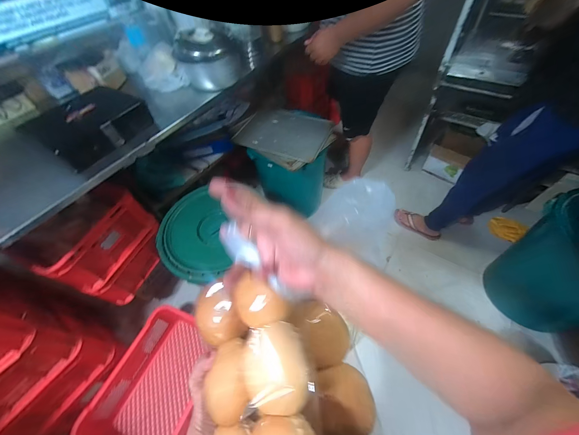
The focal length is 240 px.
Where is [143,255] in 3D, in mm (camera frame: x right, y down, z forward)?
(-624, 163, 1047)

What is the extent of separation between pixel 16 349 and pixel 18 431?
1.115 ft

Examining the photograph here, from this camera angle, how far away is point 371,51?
988mm

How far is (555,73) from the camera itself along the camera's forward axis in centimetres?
80.1

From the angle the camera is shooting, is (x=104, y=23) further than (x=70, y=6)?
Yes

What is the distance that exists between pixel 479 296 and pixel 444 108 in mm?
1458

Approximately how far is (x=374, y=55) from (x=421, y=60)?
1.390 metres

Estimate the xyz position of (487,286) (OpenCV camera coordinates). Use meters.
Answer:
(0.978, 0.341, 1.211)

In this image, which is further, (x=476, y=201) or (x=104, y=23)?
(x=476, y=201)

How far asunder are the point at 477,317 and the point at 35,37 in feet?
7.105

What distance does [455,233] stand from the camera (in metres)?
1.411

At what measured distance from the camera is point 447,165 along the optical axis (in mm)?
1608

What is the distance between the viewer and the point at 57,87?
100.8 cm

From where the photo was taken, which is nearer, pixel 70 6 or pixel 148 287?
pixel 70 6

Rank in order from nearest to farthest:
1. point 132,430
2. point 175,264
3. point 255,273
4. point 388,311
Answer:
point 388,311, point 255,273, point 175,264, point 132,430

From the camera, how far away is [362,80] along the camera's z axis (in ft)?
3.932

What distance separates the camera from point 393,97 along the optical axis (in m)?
2.191

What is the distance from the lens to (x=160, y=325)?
117.9 cm

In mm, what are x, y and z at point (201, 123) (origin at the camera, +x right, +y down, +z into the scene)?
(-535, -573, 1491)

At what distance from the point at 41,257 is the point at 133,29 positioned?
39.30 inches

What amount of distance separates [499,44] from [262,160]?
3.909ft

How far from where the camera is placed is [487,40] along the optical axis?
43.87 inches

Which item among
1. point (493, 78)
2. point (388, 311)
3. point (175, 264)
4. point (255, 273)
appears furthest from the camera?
point (493, 78)
